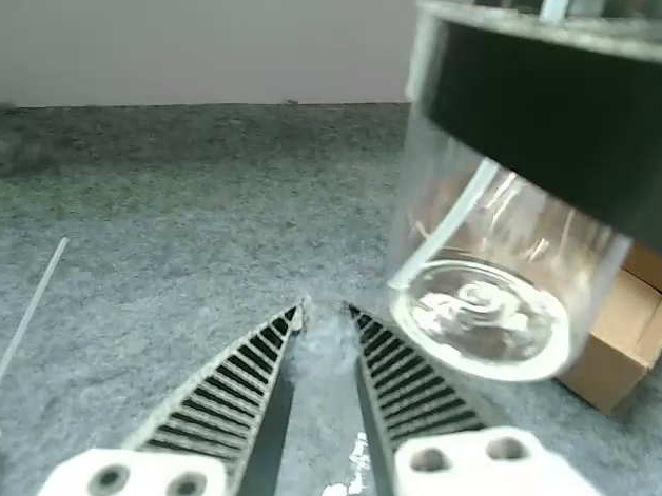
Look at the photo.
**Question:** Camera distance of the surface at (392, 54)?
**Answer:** I'd say 19.1 inches.

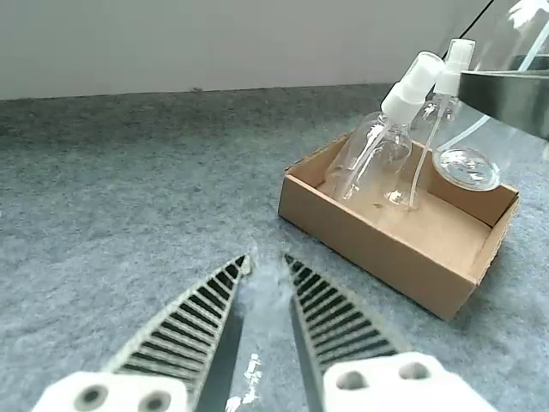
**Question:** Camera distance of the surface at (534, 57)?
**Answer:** I'd say 7.0 inches.

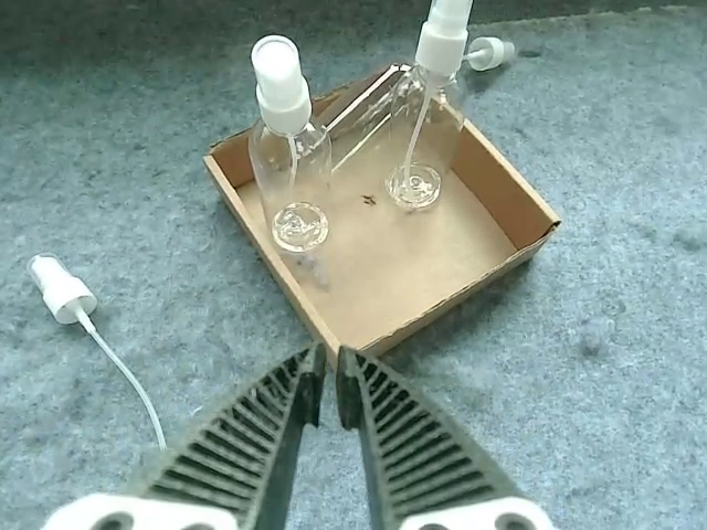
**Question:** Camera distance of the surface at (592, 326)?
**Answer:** I'd say 11.9 inches.

